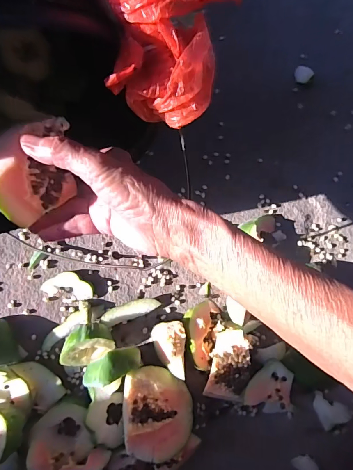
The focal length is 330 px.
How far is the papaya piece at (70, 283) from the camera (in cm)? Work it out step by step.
Opposite edges: (40, 287), (93, 294)
True size ≈ 7.3 cm
Size in pixels = √((93 - 40)² + (294 - 287)²) = 53 px
Depth = focal length · true size / size in pixels = 330 · 7.3 / 53 = 45.5 cm
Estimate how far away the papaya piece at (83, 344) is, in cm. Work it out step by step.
Opposite edges: (59, 360), (110, 331)
True size ≈ 7.5 cm
Size in pixels = √((110 - 59)² + (360 - 331)²) = 59 px
Depth = focal length · true size / size in pixels = 330 · 7.5 / 59 = 41.9 cm
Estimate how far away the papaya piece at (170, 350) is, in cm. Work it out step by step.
Opposite edges: (178, 320), (178, 378)
True size ≈ 7.7 cm
Size in pixels = 378 - 320 = 58 px
Depth = focal length · true size / size in pixels = 330 · 7.7 / 58 = 43.8 cm
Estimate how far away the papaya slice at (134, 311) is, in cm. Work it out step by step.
Opposite edges: (101, 321), (158, 301)
True size ≈ 8.3 cm
Size in pixels = √((158 - 101)² + (321 - 301)²) = 60 px
Depth = focal length · true size / size in pixels = 330 · 8.3 / 60 = 45.7 cm
